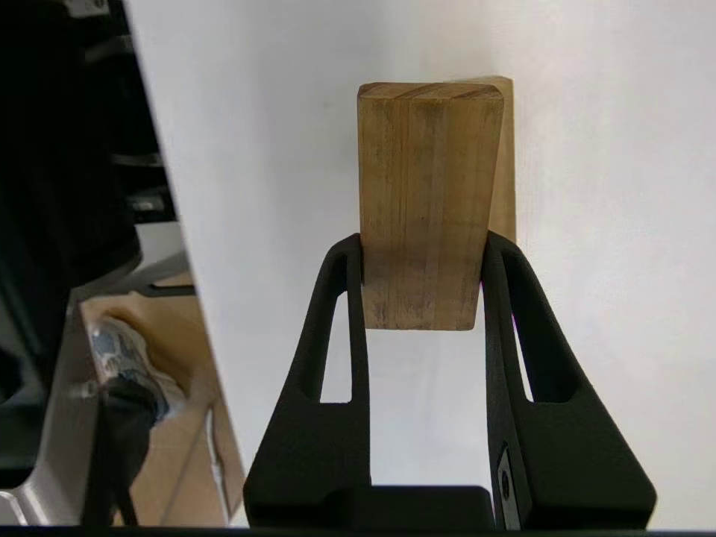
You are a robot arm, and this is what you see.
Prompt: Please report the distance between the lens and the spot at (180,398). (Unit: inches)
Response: approximately 47 inches

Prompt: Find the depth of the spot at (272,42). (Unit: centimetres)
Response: approximately 20 centimetres

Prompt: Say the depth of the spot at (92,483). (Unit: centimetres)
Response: approximately 25 centimetres

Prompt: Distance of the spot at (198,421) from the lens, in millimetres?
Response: approximately 1203 millimetres

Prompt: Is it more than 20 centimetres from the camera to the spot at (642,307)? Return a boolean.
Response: true

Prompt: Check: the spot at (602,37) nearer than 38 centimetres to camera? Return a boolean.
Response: true

